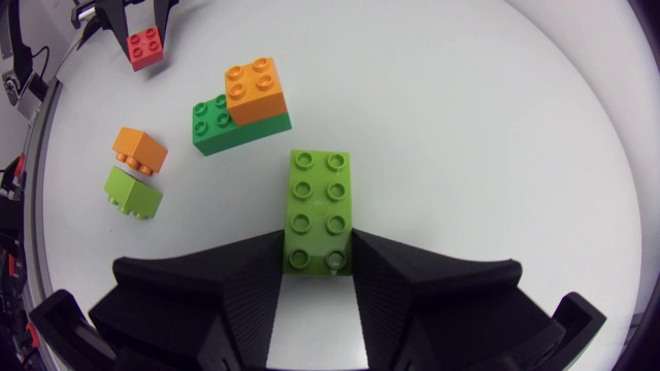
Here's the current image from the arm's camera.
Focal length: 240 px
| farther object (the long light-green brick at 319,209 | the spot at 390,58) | spot at 390,58 |
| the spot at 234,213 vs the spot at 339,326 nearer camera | spot at 339,326 |
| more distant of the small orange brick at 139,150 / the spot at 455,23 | spot at 455,23 |
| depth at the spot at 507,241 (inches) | 5 |
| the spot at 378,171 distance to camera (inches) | 5 |
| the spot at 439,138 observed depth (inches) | 6 |
